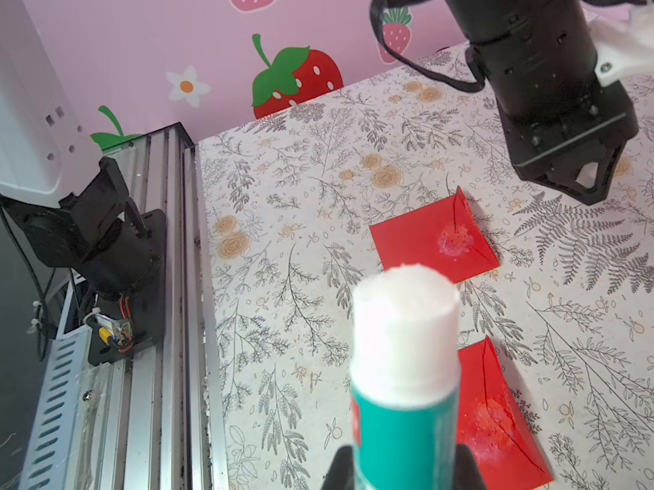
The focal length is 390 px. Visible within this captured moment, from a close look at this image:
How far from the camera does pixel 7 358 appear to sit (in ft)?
1.599

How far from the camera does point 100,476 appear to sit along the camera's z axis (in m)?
0.368

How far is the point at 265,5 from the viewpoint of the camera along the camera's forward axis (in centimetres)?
64.4

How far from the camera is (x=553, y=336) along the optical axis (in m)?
0.310

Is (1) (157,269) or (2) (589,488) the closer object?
(2) (589,488)

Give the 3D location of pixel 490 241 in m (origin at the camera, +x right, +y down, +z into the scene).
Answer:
(0.175, -0.004, 0.392)

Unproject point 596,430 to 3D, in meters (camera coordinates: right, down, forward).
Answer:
(0.201, 0.130, 0.258)

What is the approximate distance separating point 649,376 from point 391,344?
0.331 metres

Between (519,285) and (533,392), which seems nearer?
(533,392)

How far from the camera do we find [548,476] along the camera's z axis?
0.252m

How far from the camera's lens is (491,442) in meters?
0.277

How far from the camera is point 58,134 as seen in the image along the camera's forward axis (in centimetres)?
37.7

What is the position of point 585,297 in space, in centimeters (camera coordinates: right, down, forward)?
(23.9, 4.5, 32.1)

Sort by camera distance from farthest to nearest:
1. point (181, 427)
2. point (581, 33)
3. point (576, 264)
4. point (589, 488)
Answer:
point (181, 427) → point (576, 264) → point (589, 488) → point (581, 33)

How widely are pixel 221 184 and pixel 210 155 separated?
0.079 m

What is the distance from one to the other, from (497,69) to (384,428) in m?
0.214

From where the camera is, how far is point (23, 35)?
1.118ft

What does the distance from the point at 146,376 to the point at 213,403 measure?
0.272ft

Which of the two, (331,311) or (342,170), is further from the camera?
(342,170)

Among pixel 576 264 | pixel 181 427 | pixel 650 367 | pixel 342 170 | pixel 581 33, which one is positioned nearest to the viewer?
pixel 581 33

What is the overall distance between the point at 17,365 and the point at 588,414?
55.7cm

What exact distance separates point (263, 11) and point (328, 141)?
231mm

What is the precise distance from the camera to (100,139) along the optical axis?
730 mm
